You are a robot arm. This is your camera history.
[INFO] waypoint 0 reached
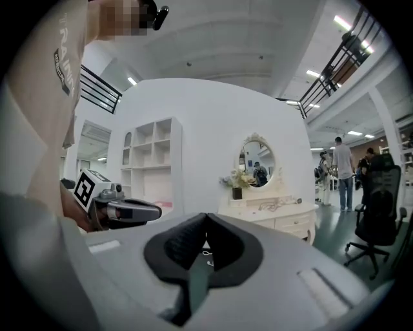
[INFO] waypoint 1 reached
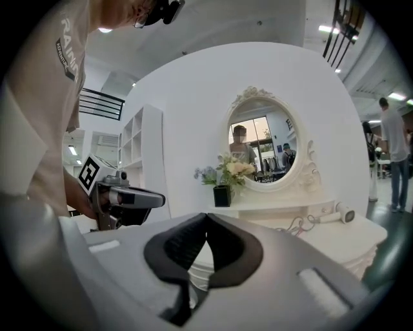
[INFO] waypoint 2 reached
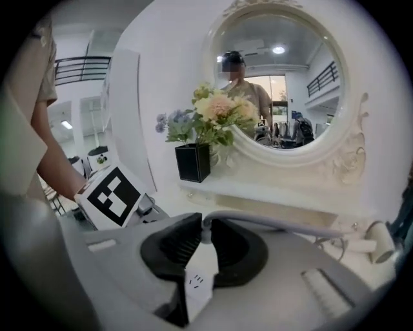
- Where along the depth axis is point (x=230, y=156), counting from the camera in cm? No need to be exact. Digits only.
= 36
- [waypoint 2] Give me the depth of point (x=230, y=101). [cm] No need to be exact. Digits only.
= 20
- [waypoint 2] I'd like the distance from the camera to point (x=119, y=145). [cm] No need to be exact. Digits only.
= 63
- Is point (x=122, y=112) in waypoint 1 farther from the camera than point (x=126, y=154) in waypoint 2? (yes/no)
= yes
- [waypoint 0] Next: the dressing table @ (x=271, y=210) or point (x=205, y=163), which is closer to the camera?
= dressing table @ (x=271, y=210)
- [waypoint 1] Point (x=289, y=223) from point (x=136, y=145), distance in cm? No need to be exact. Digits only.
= 158
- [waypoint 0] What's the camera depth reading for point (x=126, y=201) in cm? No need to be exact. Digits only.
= 18
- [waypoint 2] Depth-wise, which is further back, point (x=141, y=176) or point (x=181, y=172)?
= point (x=141, y=176)
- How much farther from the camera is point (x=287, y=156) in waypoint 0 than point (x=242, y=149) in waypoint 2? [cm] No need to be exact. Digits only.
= 77
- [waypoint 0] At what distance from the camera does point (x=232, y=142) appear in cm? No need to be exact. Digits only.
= 125
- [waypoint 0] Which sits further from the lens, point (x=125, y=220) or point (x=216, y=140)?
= point (x=216, y=140)
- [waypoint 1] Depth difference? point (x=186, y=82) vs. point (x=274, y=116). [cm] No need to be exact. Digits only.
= 36
